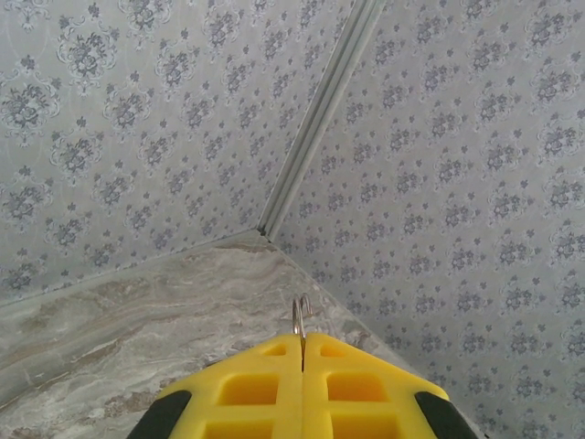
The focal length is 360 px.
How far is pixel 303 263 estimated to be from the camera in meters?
0.93

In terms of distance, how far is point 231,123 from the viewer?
2.107 ft

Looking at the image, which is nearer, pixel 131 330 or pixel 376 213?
pixel 131 330

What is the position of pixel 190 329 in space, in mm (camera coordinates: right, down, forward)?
(-176, 181, 591)

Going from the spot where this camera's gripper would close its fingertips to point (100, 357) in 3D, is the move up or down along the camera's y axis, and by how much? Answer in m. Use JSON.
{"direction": "down", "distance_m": 0.156}

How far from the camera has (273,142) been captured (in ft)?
2.53

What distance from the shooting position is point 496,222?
65.0cm

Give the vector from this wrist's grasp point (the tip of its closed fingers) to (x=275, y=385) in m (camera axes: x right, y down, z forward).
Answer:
(-0.005, -0.003, -0.023)

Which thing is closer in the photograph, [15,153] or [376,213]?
[15,153]

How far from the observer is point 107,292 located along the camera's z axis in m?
0.58

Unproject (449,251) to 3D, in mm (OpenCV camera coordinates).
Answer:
(302, 61, 709)

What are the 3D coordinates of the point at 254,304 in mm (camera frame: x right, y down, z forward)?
(-82, 163, 696)

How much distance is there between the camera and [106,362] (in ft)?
1.61

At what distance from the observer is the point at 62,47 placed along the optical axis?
1.240ft

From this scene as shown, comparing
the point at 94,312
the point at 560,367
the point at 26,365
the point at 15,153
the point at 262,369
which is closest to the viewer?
the point at 262,369

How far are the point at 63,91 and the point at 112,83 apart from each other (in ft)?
0.19

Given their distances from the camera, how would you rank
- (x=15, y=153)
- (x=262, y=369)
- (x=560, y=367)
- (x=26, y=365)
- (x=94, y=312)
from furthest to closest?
1. (x=560, y=367)
2. (x=94, y=312)
3. (x=26, y=365)
4. (x=15, y=153)
5. (x=262, y=369)

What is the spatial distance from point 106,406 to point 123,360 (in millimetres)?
67

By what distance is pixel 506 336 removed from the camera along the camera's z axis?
67.5 centimetres

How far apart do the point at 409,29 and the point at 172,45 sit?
0.45 m

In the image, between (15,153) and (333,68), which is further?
(333,68)

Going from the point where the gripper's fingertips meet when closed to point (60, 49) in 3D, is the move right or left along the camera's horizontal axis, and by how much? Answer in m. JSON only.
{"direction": "left", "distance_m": 0.254}

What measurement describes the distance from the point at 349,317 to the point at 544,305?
361mm

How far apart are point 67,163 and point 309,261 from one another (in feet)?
1.95

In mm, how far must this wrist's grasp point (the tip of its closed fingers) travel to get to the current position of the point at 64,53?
440

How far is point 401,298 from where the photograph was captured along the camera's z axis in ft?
2.59

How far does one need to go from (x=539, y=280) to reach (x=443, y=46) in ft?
1.48
